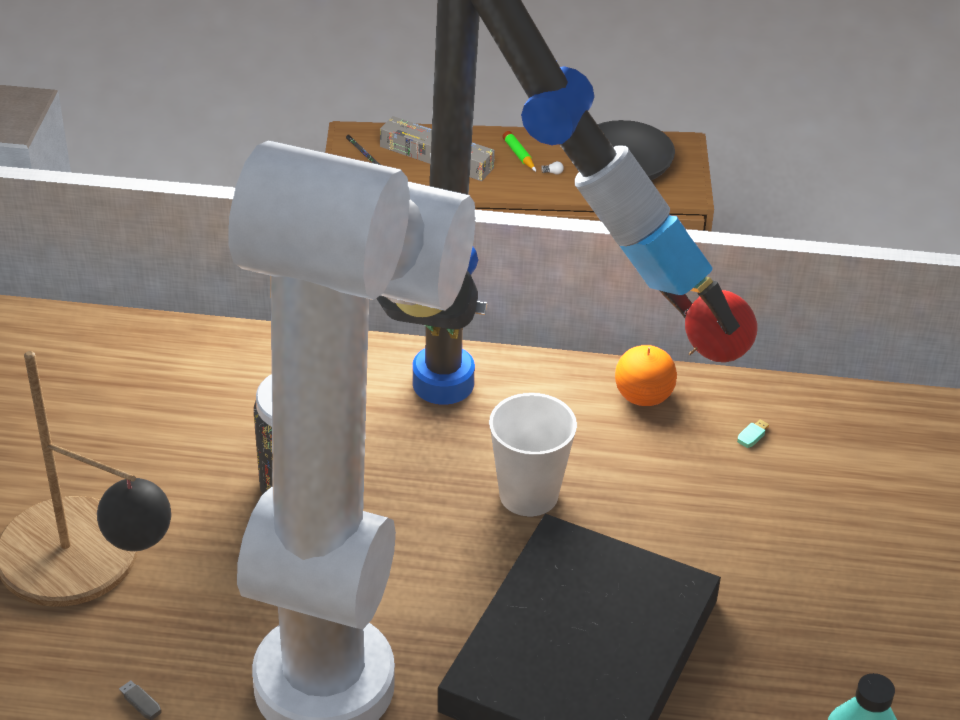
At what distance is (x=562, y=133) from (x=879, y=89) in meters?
2.36

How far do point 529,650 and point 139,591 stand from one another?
0.39 metres

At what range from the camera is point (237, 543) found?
1.87m

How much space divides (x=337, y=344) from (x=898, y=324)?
0.89 meters

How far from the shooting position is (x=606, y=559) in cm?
181.8

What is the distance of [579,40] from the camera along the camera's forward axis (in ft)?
13.29

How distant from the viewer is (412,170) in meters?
2.95

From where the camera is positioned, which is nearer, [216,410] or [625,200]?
[625,200]

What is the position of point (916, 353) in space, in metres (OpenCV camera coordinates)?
(0.503, -0.007, 2.141)

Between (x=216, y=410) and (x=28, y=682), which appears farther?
(x=216, y=410)

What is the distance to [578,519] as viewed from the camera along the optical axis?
6.258ft

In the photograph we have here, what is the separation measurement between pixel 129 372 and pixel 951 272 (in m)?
0.92

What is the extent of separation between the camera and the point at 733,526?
1.91 metres

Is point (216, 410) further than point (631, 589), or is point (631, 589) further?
point (216, 410)

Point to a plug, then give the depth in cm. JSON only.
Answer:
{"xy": [752, 434], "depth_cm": 199.3}

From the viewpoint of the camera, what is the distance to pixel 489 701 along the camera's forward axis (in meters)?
1.69

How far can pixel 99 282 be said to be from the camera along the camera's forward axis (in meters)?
2.22

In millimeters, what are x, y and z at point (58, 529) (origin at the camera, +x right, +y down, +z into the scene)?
(-414, 167, 1826)
